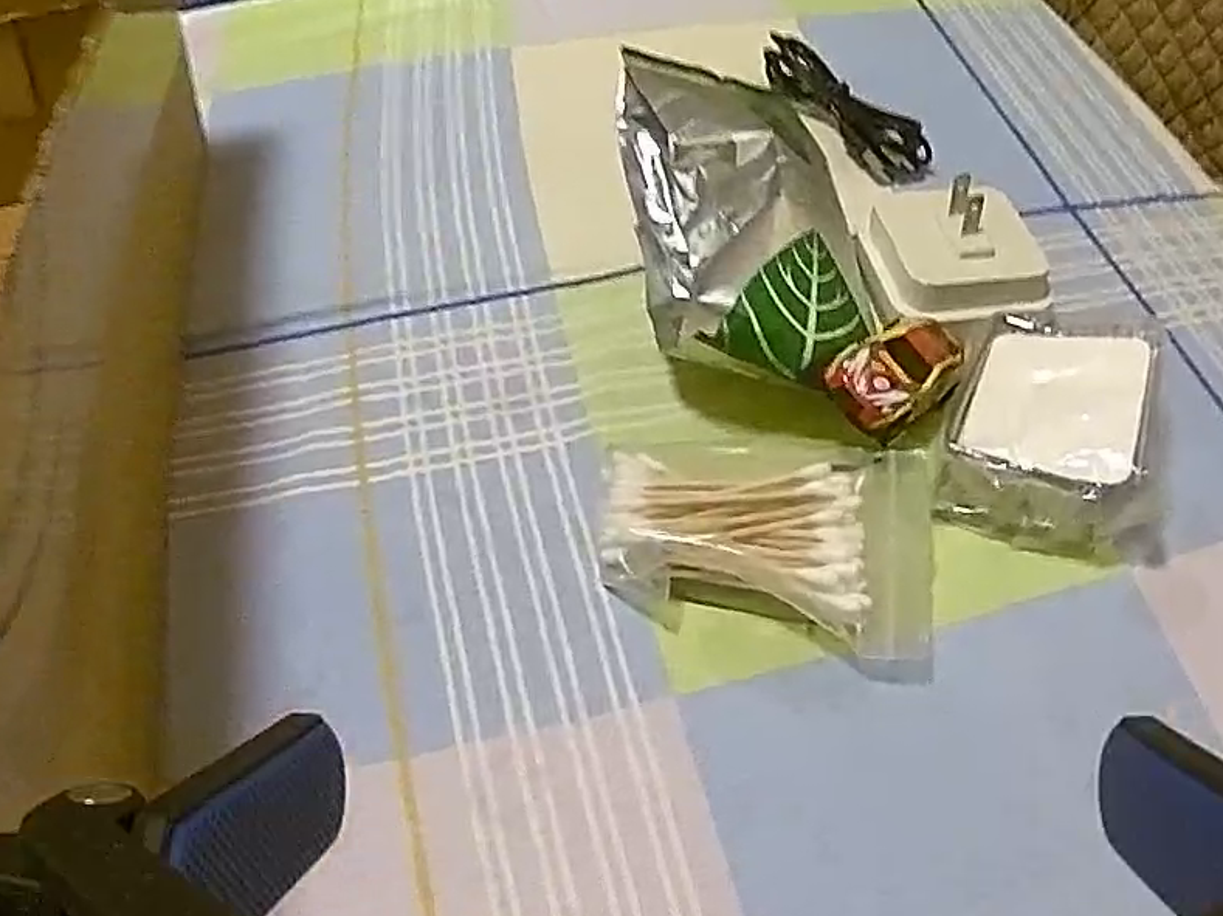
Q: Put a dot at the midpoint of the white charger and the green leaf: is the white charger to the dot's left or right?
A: Right
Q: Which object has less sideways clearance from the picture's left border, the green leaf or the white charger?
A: The green leaf
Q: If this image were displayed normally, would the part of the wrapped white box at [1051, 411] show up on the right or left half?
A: Right
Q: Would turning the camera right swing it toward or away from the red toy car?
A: Toward
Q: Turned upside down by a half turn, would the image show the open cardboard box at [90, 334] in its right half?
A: Yes
